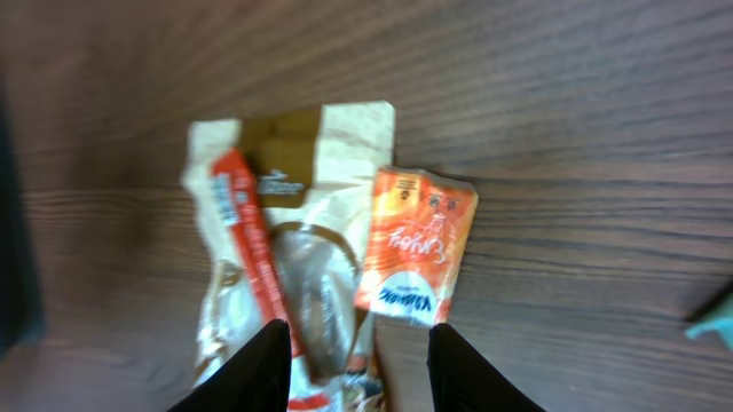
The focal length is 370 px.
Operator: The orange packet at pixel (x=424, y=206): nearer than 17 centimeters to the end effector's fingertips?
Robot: yep
